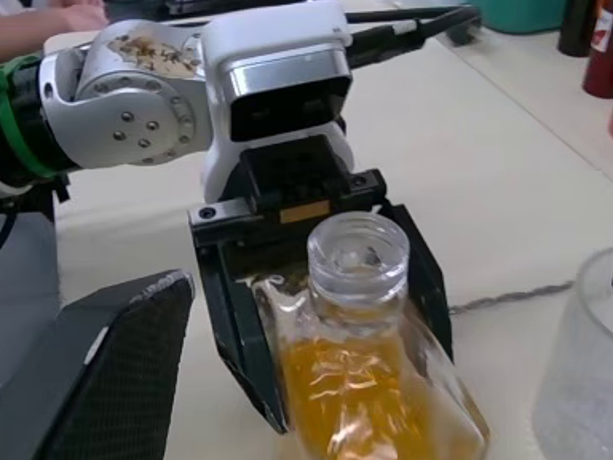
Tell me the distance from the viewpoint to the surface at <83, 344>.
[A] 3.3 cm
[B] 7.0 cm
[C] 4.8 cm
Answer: [B] 7.0 cm
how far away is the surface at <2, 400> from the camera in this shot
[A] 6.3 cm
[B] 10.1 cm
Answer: [A] 6.3 cm
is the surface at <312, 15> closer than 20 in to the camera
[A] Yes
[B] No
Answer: [A] Yes
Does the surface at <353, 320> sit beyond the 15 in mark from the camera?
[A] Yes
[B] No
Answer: [B] No
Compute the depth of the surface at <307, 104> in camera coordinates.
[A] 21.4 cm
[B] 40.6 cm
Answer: [A] 21.4 cm
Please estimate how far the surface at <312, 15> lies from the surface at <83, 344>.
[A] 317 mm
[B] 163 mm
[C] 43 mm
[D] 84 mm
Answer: [B] 163 mm
